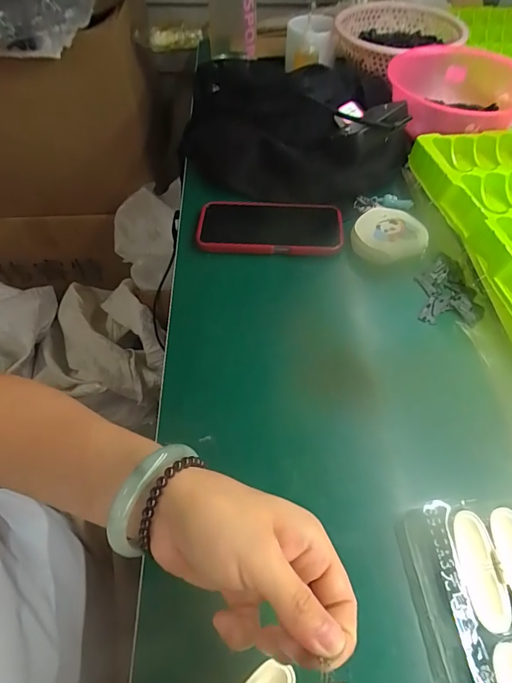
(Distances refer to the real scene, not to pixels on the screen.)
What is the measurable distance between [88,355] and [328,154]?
0.713m

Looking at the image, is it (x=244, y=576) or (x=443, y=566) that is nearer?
(x=244, y=576)

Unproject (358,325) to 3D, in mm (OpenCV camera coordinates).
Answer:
(104, -17, 419)

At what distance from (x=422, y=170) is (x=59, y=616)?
22.41 inches

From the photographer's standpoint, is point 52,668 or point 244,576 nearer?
point 244,576

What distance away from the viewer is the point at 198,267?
0.463m

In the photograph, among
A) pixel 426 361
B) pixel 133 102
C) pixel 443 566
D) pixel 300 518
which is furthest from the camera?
pixel 133 102

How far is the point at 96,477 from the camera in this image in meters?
0.248

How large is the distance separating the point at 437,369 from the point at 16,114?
0.993 meters

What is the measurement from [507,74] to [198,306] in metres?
0.557

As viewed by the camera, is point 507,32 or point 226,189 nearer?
point 226,189

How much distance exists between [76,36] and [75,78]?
0.081 meters

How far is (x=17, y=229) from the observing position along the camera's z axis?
1.058 metres

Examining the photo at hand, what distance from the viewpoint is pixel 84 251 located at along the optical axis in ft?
3.674

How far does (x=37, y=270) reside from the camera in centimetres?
117.3

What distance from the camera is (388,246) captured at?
1.483ft

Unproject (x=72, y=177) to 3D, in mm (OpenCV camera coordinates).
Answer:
(-463, -415, 1040)

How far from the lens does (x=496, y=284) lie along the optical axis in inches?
15.28

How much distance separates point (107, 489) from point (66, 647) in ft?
0.539

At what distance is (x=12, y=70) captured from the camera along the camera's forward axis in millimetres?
772

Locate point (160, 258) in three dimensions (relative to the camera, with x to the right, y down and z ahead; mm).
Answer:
(-195, -170, 843)

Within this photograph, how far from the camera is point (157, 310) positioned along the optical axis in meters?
0.921

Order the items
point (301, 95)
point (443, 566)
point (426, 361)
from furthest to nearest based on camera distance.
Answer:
point (301, 95)
point (426, 361)
point (443, 566)
